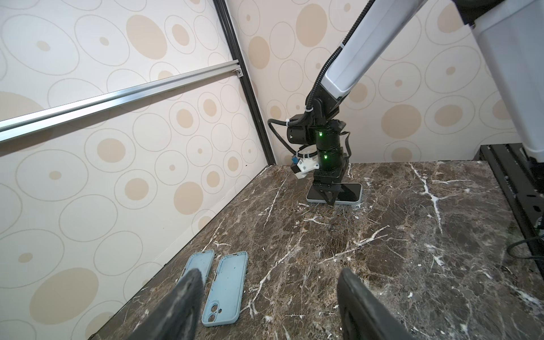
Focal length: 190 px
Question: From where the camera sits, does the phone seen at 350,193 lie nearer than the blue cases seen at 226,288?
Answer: No.

